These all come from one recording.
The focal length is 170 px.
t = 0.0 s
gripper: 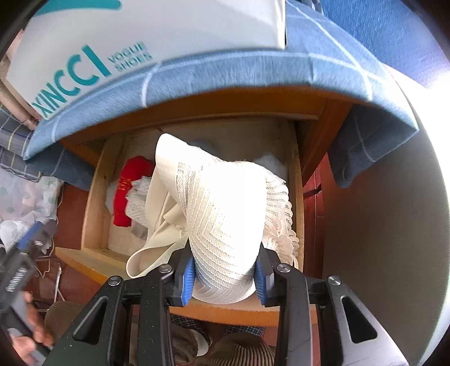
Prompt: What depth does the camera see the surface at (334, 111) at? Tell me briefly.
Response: Maybe 0.125 meters.

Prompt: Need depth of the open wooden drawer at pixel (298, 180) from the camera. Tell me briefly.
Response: I'd estimate 0.200 meters.

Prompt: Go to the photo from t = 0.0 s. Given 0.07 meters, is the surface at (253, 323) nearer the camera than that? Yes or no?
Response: No.

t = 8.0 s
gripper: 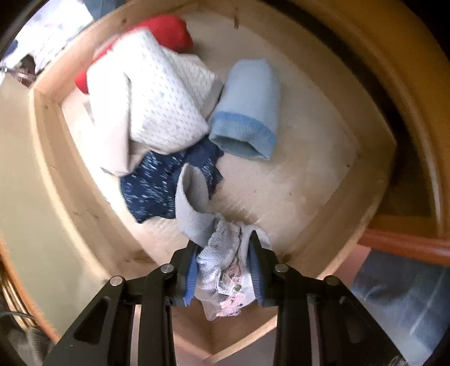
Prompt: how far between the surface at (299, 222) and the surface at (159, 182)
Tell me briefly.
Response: ~0.122 meters

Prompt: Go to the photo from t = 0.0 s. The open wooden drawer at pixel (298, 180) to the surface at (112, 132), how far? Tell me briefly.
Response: It comes to 0.258 meters.

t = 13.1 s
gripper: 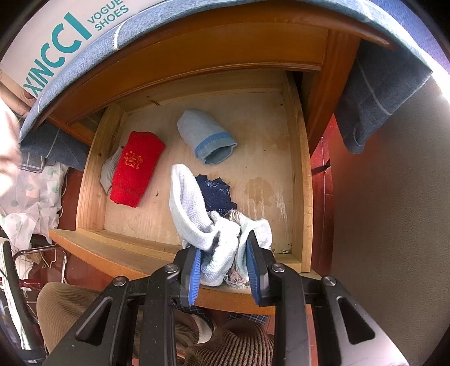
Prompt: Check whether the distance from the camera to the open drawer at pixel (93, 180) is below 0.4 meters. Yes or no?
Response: Yes.

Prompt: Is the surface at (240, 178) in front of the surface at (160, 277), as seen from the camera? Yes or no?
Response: No.

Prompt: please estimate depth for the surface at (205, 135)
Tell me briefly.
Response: 0.221 meters.

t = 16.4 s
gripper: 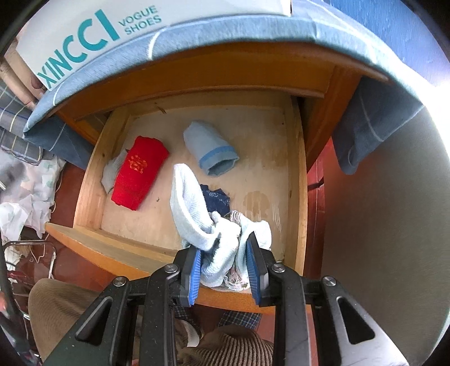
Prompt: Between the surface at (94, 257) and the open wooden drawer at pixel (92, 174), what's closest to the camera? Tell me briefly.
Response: the surface at (94, 257)

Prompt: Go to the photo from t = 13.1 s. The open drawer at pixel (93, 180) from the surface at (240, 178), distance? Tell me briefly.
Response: ~0.274 meters

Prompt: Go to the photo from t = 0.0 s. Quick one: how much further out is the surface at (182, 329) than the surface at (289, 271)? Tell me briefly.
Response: 0.261 meters, approximately.

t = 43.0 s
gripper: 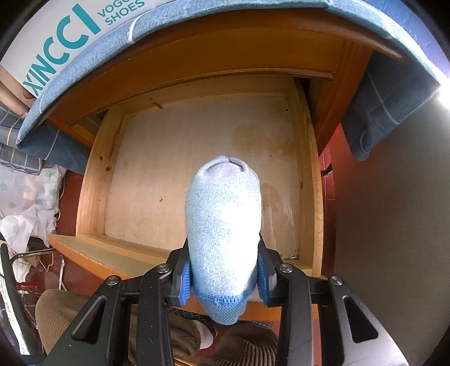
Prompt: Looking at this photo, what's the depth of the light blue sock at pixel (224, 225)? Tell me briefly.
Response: Estimated at 0.083 meters.

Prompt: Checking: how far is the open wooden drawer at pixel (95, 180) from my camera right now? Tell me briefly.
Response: I'd estimate 0.257 meters.

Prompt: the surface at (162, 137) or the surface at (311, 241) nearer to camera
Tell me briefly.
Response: The surface at (311, 241) is closer to the camera.

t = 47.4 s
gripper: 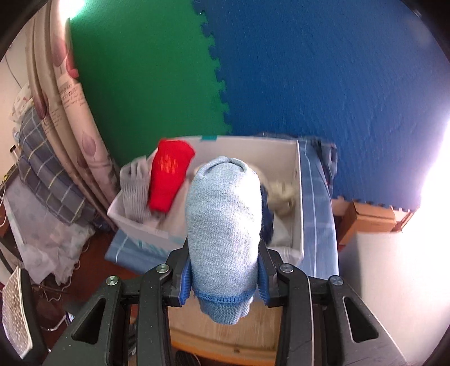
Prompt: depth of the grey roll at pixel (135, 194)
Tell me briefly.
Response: 0.236 meters or so.

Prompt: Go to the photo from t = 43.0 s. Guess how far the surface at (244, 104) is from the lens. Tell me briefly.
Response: It's 0.276 meters away.

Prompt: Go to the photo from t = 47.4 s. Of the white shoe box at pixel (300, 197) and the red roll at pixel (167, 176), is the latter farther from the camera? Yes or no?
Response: Yes.

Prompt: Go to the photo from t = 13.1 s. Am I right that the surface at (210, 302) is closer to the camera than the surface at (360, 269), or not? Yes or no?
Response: Yes.

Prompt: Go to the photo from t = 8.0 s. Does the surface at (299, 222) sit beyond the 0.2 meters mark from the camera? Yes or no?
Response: No.

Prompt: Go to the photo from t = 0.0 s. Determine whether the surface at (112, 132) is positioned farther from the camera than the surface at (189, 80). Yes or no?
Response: Yes.

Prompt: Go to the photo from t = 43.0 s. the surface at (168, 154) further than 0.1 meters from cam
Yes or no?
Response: Yes.

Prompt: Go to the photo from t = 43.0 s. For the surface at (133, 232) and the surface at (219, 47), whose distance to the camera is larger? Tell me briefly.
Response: It would be the surface at (133, 232).

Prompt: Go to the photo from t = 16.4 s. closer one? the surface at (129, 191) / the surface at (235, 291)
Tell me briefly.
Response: I'd say the surface at (235, 291).

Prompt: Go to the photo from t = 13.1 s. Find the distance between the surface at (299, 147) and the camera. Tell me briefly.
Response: About 0.176 meters.

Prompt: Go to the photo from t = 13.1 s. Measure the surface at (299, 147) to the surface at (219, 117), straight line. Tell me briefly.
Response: About 0.156 meters.

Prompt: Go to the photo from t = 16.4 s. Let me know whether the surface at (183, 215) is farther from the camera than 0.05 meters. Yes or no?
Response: Yes.

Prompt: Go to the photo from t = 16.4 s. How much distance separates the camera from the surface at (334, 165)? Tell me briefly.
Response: Estimated at 0.336 meters.

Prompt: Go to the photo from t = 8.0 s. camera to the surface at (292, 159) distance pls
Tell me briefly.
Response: About 0.141 meters.

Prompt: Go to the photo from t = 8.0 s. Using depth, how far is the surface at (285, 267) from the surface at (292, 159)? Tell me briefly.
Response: Straight line: 0.098 meters.

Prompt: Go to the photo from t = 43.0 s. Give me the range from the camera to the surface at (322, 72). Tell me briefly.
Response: Maybe 0.106 meters.

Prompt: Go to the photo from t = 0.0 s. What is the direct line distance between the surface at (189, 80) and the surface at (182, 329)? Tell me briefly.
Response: About 0.497 meters.

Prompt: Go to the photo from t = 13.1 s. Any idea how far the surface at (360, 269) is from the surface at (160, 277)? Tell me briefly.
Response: Roughly 0.286 meters.

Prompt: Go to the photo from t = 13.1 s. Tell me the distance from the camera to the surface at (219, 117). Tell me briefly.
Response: Roughly 0.276 meters from the viewpoint.

